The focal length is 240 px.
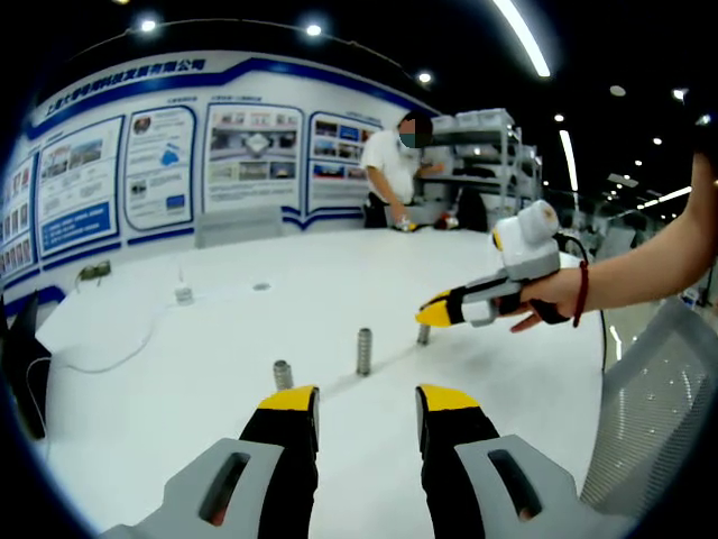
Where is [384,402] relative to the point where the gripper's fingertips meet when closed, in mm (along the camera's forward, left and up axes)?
(96, -17, -67)

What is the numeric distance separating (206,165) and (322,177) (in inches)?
46.12

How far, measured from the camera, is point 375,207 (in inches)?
61.90

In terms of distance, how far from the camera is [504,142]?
5.556 ft

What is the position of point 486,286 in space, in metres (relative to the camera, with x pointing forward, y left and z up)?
(0.266, -0.151, -0.014)

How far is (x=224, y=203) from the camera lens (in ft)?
5.79

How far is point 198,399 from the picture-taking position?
7.06 inches

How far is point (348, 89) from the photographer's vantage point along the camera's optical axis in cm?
209.2

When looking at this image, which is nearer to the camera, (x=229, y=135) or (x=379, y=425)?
(x=379, y=425)

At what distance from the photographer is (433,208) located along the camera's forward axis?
2.40m

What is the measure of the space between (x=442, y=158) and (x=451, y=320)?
2.86m

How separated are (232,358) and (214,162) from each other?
2034mm

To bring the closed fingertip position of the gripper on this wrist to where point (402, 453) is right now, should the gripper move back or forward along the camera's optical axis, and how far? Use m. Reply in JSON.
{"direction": "forward", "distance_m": 0.038}

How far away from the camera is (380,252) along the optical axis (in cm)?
82.5

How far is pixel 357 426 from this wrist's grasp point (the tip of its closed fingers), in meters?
0.10

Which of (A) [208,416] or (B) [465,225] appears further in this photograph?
(B) [465,225]

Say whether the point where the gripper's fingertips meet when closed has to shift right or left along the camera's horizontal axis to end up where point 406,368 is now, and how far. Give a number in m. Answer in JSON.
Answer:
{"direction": "right", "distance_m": 0.047}

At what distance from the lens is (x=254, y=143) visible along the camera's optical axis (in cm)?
174.3

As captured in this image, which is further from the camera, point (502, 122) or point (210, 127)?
point (502, 122)

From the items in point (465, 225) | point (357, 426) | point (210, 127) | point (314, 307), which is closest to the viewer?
point (357, 426)

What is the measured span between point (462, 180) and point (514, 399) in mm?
2439

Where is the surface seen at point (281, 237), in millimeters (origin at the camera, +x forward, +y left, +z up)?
(1090, 397, 181)

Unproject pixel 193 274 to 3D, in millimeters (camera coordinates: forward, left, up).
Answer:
(533, 465, 2)

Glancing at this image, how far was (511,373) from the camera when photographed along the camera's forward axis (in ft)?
0.78

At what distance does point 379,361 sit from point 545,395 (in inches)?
8.38

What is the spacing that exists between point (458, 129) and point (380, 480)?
2.75 m

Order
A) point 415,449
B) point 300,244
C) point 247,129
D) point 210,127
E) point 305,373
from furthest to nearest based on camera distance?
point 247,129
point 210,127
point 300,244
point 305,373
point 415,449
